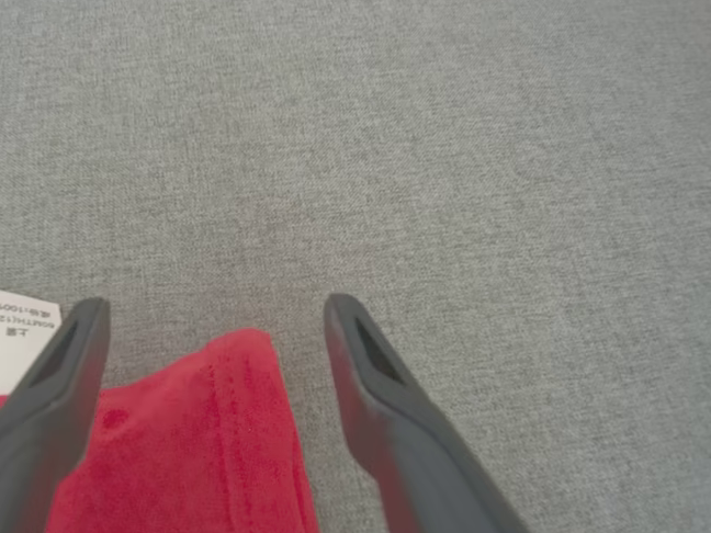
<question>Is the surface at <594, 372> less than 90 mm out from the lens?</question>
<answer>No</answer>
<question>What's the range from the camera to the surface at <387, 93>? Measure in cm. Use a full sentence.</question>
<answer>Measured from the camera, the surface at <387, 93> is 19.8 cm away.</answer>
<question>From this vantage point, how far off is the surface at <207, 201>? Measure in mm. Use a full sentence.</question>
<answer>The distance between the lens and the surface at <207, 201> is 165 mm.</answer>
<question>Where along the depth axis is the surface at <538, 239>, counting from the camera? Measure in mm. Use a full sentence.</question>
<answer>The camera is separated from the surface at <538, 239> by 184 mm.</answer>
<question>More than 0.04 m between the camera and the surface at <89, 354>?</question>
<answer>Yes</answer>
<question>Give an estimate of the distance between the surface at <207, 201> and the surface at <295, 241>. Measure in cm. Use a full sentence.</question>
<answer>The distance of the surface at <207, 201> from the surface at <295, 241> is about 3.1 cm.</answer>
